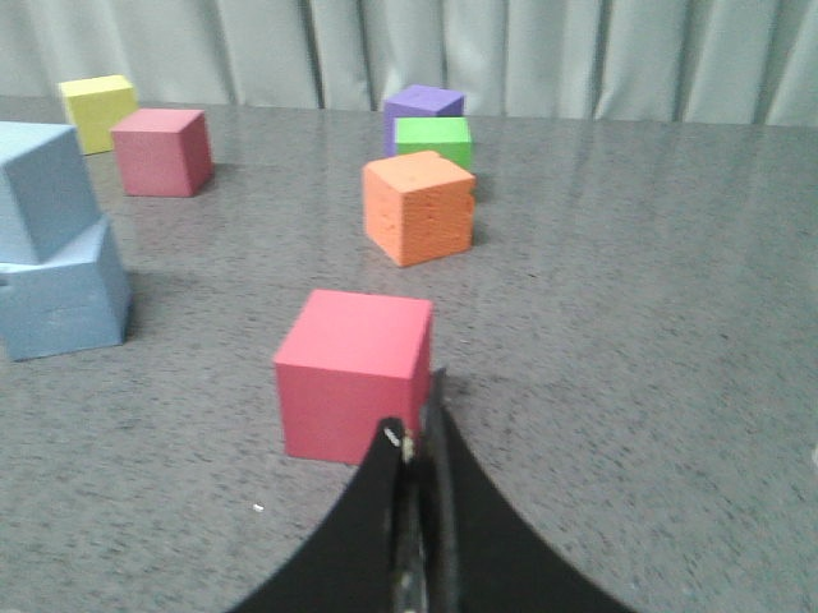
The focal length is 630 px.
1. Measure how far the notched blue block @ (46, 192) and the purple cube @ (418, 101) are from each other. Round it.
The distance is about 35 centimetres.
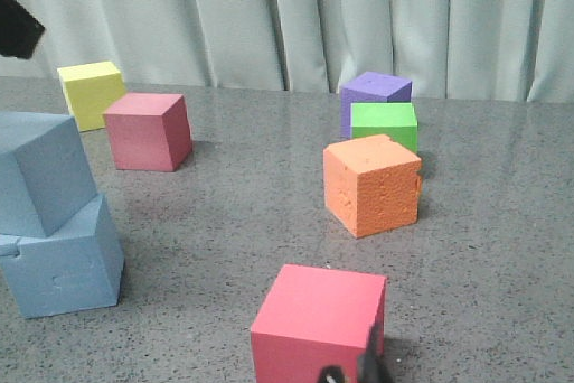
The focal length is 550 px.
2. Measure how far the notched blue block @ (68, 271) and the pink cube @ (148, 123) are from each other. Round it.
The distance is about 22 centimetres.
